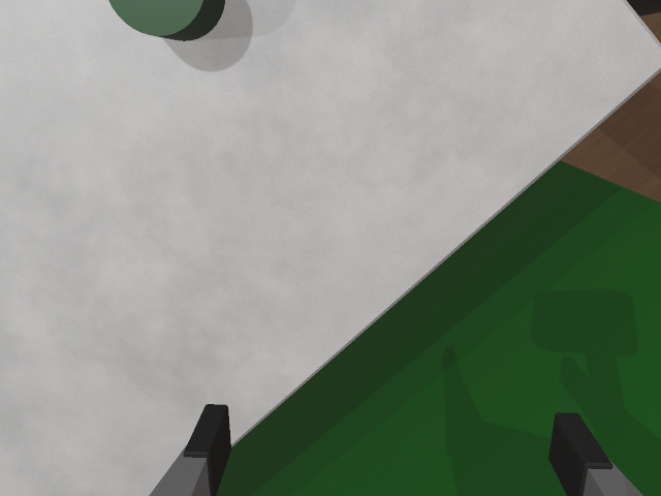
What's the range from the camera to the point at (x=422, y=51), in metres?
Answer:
It's about 0.212 m away.
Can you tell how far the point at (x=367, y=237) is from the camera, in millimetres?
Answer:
Looks like 237 mm.
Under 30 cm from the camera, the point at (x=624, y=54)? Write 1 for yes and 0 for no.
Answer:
1
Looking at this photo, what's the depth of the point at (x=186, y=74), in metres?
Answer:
It's about 0.219 m away.
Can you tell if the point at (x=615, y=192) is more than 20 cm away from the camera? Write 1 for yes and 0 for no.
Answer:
1
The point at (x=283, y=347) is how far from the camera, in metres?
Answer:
About 0.256 m.
